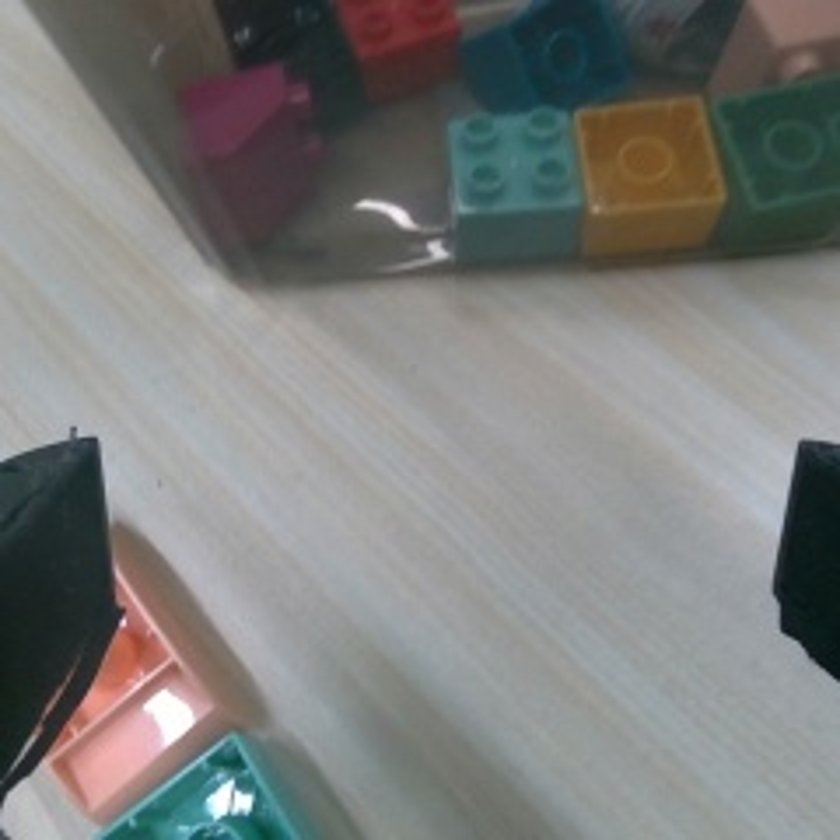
The segment joining the teal brick located at column 516, row 159 and the green block located at column 827, row 138 has a length of 0.069 metres.
The true width of the teal brick located at column 516, row 159 is 0.032 metres.
The teal brick located at column 516, row 159 appears at a camera distance of 0.191 metres.
The distance between the lens and the green block located at column 827, row 138 is 0.167 metres.
